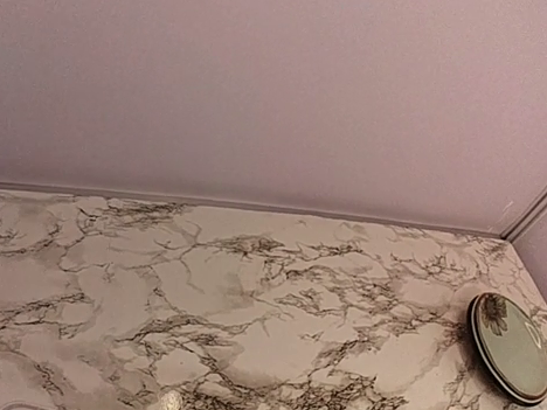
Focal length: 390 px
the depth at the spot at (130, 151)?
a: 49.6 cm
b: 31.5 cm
a
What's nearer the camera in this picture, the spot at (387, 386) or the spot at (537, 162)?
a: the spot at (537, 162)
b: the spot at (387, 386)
b
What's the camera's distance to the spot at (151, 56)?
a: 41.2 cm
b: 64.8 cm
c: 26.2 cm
a
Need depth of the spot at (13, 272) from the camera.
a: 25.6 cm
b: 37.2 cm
b
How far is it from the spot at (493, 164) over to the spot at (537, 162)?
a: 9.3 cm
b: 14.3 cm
b
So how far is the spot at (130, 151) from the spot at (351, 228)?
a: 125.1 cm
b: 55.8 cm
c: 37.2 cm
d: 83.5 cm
c
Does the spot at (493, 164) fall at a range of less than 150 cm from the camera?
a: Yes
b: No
a
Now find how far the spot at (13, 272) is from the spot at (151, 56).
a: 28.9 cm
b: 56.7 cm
a
